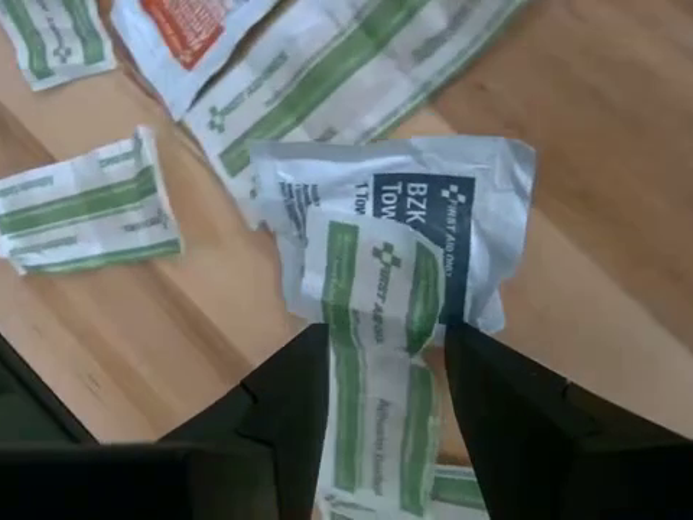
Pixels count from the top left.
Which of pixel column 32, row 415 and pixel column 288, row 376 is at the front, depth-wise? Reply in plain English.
Pixel column 288, row 376 sits closer.
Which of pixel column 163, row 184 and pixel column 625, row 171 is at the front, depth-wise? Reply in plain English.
Pixel column 625, row 171 sits closer.
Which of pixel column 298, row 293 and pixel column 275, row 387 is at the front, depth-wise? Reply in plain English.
Pixel column 275, row 387 sits closer.
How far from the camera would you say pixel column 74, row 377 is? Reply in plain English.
It's 5.8 inches away.
